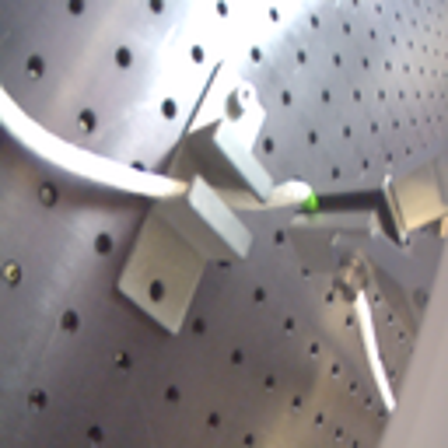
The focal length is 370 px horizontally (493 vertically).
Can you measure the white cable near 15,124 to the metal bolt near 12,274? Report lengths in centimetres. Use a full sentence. The straight-line distance between the white cable near 15,124 and the metal bolt near 12,274 is 4.2 cm.
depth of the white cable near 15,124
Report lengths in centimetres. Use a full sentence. Seen from the camera, the white cable near 15,124 lies at a depth of 10.1 cm.
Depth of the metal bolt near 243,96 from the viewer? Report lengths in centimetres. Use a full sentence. In this image, the depth of the metal bolt near 243,96 is roughly 16.0 cm.
